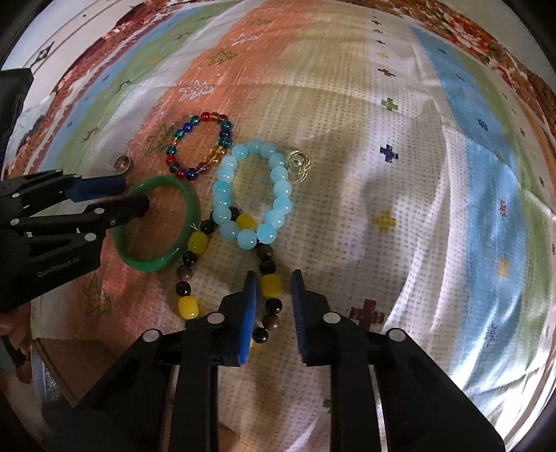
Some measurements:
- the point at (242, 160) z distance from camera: 14.4 centimetres.
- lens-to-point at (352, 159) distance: 13.6 centimetres.
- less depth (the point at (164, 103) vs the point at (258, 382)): The point at (258, 382).
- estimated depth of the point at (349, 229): 12.3 centimetres.
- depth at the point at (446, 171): 12.6 centimetres.
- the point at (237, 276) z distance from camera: 12.2 centimetres.
